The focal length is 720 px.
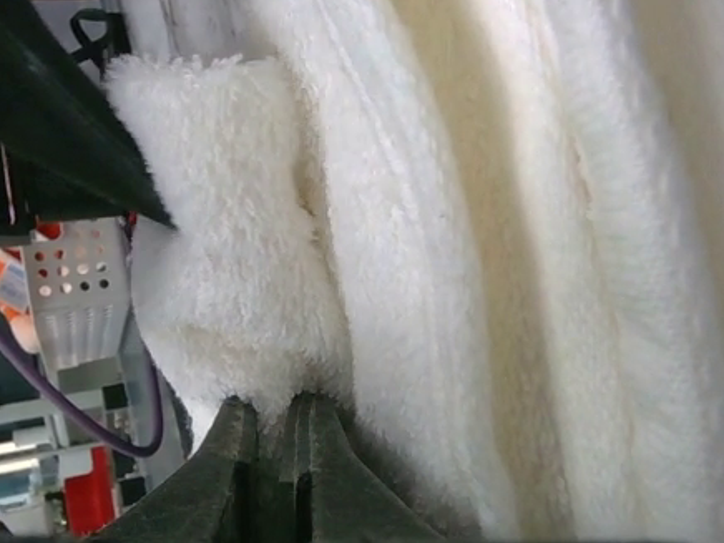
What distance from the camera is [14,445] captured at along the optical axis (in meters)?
2.272

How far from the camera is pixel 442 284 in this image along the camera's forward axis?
9.5 centimetres

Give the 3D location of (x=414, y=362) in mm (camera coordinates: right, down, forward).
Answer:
(7, 13, 102)

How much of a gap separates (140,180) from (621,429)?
95mm

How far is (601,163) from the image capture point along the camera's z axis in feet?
0.241

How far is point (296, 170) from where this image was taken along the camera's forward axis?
125 millimetres

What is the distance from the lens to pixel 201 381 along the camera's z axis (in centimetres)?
14.0

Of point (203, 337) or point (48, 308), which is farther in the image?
point (48, 308)

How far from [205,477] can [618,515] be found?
51 mm

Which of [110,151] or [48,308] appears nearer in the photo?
[110,151]

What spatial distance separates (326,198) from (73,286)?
520 mm

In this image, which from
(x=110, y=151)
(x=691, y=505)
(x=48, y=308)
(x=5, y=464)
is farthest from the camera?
(x=5, y=464)

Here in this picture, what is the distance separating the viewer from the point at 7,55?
0.429 feet

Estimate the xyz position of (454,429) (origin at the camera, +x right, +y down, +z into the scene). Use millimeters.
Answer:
(12, 21, 95)

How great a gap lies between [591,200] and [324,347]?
0.064m

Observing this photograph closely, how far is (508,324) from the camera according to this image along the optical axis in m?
0.092

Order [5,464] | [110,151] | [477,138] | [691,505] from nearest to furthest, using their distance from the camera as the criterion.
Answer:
[691,505] < [477,138] < [110,151] < [5,464]

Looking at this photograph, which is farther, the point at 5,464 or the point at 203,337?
the point at 5,464

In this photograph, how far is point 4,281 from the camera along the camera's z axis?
0.634 metres

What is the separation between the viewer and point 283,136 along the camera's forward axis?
0.122m

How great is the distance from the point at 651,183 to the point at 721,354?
0.017 m

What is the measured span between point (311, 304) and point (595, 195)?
0.206 feet

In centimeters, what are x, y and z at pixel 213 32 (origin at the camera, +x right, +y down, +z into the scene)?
(-5.1, -8.1, 24.6)
